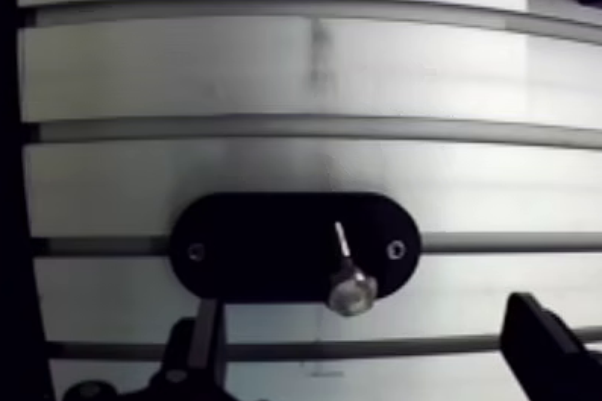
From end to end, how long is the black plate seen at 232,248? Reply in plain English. Around 10.5 cm, longest side.
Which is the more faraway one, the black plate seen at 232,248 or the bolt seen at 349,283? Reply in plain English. The black plate is the more distant one.
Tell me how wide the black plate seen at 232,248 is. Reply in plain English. Looks like 4.4 cm.
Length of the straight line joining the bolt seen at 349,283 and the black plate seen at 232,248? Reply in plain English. Roughly 5.6 cm.
